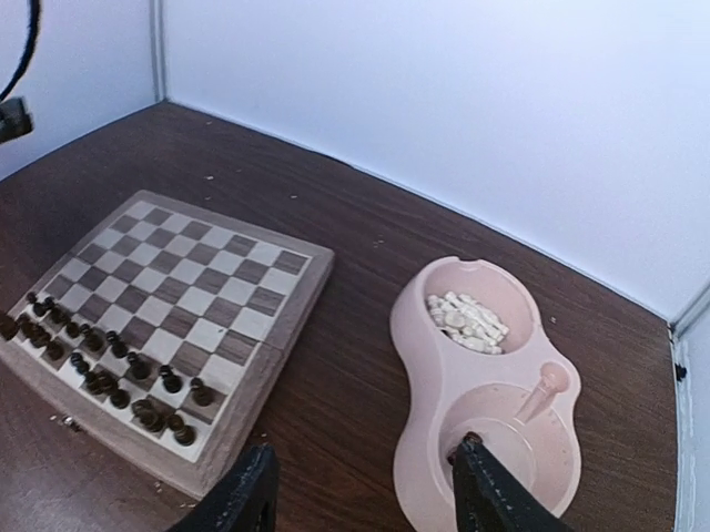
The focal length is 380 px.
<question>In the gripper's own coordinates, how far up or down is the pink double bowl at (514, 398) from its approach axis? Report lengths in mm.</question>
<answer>Down 141 millimetres.</answer>
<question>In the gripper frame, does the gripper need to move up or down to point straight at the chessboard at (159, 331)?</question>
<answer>Down.</answer>
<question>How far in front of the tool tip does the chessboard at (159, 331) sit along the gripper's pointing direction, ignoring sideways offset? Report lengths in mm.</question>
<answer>189 millimetres.</answer>
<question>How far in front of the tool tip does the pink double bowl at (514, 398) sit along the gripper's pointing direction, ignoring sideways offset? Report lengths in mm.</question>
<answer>162 millimetres.</answer>
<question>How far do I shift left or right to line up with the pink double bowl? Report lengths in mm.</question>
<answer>Right 133 millimetres.</answer>
